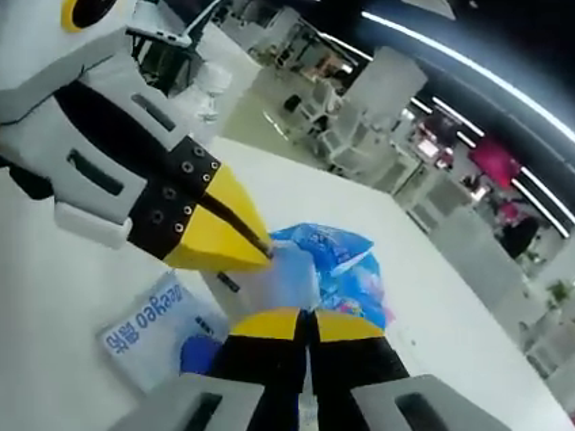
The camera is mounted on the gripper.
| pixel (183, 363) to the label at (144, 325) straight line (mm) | 41 |
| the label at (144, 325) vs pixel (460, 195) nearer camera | label at (144, 325) |
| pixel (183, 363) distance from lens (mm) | 190 |
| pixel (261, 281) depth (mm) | 132 |
